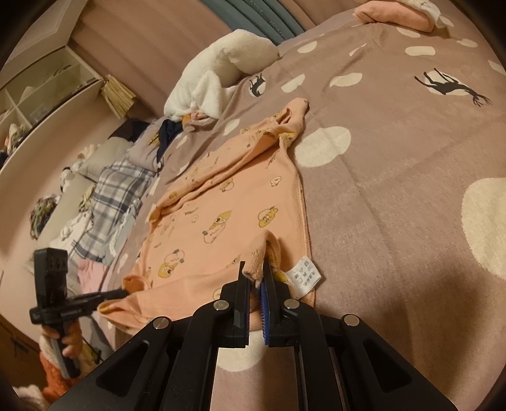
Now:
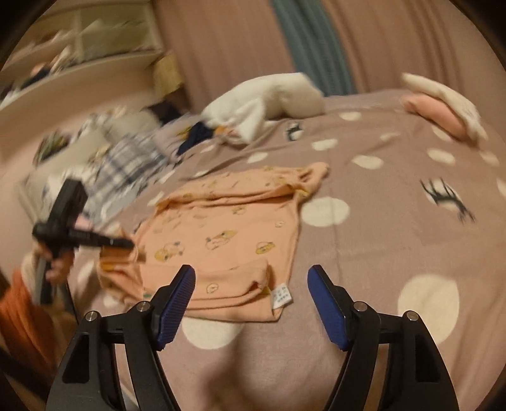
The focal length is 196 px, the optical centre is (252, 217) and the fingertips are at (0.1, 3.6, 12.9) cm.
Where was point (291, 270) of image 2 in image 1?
[308, 234]
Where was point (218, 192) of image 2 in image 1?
[200, 177]
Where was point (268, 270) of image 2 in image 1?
[272, 247]
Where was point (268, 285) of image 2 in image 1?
[279, 268]
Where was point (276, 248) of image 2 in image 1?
[280, 211]
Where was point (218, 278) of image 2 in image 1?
[221, 280]
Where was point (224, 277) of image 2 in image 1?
[226, 277]
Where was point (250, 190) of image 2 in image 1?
[232, 159]
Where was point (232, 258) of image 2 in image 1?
[235, 243]
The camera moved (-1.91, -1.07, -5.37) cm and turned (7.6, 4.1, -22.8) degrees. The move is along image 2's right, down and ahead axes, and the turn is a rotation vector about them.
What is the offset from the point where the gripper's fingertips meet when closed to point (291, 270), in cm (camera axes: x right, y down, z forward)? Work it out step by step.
In image 1: (308, 234)
Lens distortion: small
With the camera's turn undone = (308, 234) rotated by (-7.6, -4.1, 22.8) degrees = (279, 278)
Parallax in x = 279 - 291 = -12 px
Pixels from centre = 279 - 252 = 27 px
Depth = (focal length * move right - pixels from centre * move ahead) / parallax = (196 * (-1.91) - 27 * (-5.37)) / (-12) = (-374.36 - (-144.99)) / (-12) = -229.37 / (-12) = 19.1 cm
Right of the camera ~ 3.9 cm
Down from the camera ~ 5.4 cm
From the fingertips = (right, down, depth) - fingertips = (3.9, 5.4, 19.1) - (0.1, 3.6, 12.9) = (3.8, 1.8, 6.2) cm
Between the fingers? no
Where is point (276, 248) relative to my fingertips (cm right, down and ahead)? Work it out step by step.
In image 1: (280, 211)
Lens distortion: small
With the camera's turn undone = (280, 211) rotated by (-7.6, -4.1, 22.8) degrees = (261, 245)
Parallax in x = 261 - 276 = -15 px
Pixels from centre = 261 - 252 = 9 px
Depth = (focal length * move right - pixels from centre * move ahead) / parallax = (196 * (-1.91) - 9 * (-5.37)) / (-15) = (-374.36 - (-48.33)) / (-15) = -326.03 / (-15) = 21.7 cm
Right of the camera = (x - centre x) * depth / focal length = (276 - 252) * 21.7 / 196 = 2.7 cm
Down from the camera = (y - centre y) * depth / focal length = (248 - 217) * 21.7 / 196 = 3.4 cm
From the fingertips = (right, down, depth) - fingertips = (2.7, 3.4, 21.7) - (0.1, 3.6, 12.9) = (2.6, -0.2, 8.8) cm
Between the fingers? no
